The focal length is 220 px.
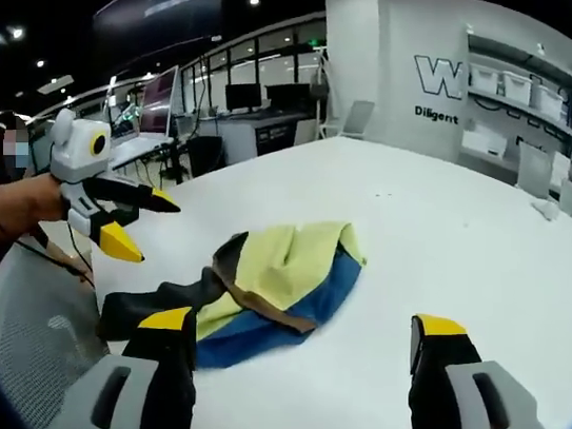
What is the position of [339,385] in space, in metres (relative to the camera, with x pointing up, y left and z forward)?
(-0.164, -0.049, 0.163)

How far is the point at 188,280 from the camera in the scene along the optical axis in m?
0.29

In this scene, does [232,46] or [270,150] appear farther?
[232,46]

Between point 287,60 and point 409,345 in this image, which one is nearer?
point 409,345

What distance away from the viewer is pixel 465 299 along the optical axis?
0.22m

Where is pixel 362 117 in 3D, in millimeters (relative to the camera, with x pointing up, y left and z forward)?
(960, -753, 1963)

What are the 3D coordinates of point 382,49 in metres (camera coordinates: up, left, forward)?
(1.844, -1.055, 1.794)

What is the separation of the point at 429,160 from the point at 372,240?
68.7 cm

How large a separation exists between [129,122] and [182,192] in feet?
14.19

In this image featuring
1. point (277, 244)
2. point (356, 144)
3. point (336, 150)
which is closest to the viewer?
point (277, 244)

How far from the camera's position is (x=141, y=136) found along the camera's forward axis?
0.74 m

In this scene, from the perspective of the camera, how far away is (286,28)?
2.98 metres

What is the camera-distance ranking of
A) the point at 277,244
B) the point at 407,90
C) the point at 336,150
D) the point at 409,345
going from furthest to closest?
the point at 407,90 → the point at 336,150 → the point at 277,244 → the point at 409,345

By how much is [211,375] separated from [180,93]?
6728mm

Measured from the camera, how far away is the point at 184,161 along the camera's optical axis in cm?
334.3

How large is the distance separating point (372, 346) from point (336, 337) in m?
0.04

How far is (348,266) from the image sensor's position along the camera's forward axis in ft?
0.92

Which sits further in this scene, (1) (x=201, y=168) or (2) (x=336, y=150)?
(1) (x=201, y=168)

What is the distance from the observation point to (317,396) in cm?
15.5

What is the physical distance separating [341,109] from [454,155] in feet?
4.68

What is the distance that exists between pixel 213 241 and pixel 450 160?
8.594 feet

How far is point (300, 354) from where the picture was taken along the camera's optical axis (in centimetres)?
19.8

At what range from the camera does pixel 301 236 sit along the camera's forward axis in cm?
29.6
